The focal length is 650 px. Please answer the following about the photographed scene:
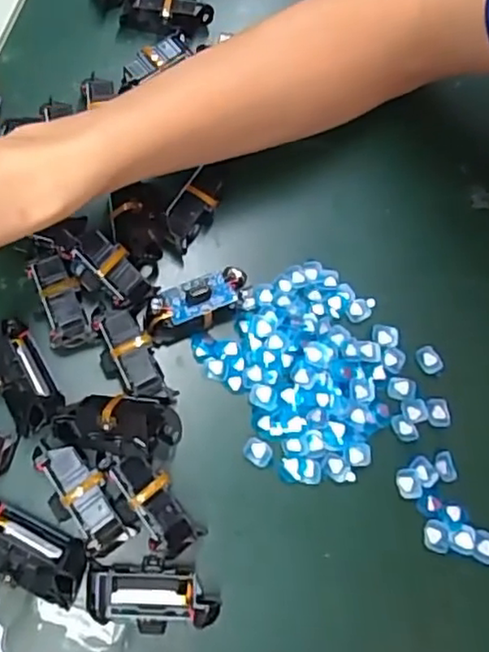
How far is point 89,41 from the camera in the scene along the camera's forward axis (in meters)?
0.37

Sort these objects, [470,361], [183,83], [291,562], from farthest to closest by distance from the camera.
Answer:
[470,361] → [291,562] → [183,83]

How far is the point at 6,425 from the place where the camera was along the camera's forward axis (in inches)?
12.12

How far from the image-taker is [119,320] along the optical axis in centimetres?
30.8

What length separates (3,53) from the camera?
1.144 feet

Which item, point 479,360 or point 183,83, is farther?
point 479,360

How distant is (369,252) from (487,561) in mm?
147

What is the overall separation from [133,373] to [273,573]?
0.10 metres

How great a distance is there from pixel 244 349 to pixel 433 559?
0.391 feet

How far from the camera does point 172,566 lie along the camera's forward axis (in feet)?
1.00

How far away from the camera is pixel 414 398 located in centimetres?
34.1

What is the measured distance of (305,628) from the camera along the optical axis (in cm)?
31.0

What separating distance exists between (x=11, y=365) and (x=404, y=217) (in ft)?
0.73

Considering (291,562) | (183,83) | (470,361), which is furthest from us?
(470,361)

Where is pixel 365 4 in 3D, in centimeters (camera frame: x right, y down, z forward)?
(6.0, -16.1, 31.1)

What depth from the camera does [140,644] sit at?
293mm

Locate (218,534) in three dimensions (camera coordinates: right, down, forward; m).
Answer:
(-0.015, 0.090, 0.314)

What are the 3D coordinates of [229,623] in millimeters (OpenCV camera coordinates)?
(-10, 122, 306)

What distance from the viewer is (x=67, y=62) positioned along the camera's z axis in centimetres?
35.9

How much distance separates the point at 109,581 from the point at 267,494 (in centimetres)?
8.0

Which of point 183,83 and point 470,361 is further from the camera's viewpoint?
point 470,361

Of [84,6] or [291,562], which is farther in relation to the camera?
[84,6]

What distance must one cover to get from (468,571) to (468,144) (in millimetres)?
220
